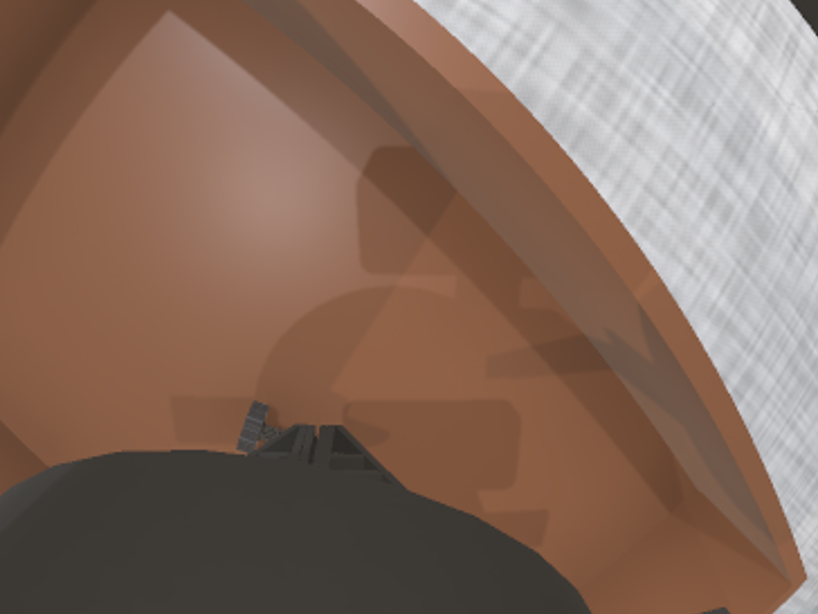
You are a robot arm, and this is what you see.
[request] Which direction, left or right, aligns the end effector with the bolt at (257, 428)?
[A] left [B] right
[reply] A
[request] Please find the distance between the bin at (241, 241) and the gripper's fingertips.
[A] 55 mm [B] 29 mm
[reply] A
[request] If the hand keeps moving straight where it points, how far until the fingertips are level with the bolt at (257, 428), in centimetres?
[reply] 1.5 cm.
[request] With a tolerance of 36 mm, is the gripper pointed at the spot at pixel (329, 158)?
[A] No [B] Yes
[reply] A
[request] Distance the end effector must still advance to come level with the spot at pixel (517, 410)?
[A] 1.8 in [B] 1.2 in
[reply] B
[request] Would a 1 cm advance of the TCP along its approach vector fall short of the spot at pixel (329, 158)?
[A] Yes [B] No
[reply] A
